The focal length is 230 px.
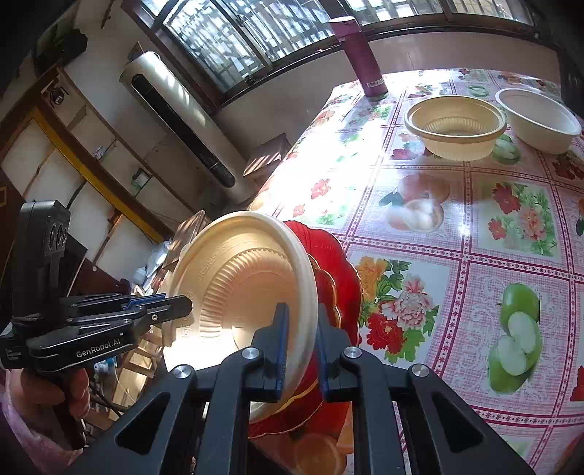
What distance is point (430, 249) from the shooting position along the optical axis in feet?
0.596

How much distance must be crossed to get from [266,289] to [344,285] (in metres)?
0.059

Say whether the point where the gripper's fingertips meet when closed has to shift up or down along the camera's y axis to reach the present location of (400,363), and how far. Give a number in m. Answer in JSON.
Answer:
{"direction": "down", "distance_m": 0.048}

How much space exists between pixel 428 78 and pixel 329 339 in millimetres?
648

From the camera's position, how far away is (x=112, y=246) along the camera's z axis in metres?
1.423

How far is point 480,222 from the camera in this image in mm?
164

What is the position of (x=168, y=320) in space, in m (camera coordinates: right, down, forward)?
(-0.103, 0.055, 0.152)

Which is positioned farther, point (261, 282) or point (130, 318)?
point (261, 282)

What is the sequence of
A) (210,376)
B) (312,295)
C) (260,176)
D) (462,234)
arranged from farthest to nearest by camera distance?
(260,176) → (462,234) → (312,295) → (210,376)

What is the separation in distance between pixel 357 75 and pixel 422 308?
0.542m

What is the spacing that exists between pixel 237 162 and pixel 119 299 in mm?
1901

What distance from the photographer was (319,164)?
0.351 m

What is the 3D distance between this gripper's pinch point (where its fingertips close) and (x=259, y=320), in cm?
5.1

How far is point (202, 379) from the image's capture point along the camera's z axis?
0.067 m

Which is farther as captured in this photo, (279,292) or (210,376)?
(279,292)

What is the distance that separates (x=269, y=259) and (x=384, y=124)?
1.100 ft

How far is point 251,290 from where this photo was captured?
0.587 feet

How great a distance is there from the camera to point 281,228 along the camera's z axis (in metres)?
0.129

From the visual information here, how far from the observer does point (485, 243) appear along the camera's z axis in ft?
0.497

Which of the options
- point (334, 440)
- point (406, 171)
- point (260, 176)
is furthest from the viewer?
point (260, 176)

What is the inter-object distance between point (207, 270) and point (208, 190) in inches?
81.50

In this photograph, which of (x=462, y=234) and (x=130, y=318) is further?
(x=462, y=234)

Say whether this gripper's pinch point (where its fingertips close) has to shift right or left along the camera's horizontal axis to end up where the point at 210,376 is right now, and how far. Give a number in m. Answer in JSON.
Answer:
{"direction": "left", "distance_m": 0.033}

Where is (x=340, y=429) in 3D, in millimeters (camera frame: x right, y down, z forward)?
(33, 136, 130)

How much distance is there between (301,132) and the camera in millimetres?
1563

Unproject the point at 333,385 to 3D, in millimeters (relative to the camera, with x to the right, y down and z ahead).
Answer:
(12, 45, 65)

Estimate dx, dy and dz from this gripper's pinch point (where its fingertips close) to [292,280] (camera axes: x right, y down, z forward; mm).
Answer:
(-5, -16, 28)
